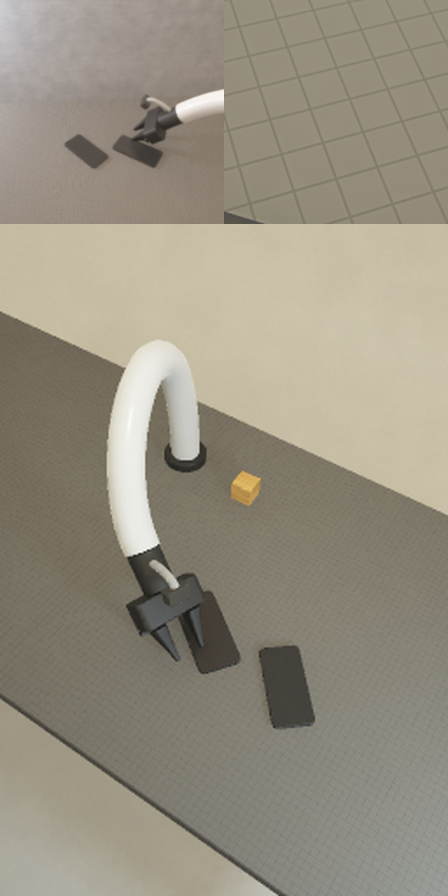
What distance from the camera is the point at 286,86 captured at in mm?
185

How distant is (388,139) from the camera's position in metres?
0.176

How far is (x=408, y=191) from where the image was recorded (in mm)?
167

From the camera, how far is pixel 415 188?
168mm

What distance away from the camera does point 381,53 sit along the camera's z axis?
192 mm

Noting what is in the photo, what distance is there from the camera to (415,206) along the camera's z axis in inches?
6.49
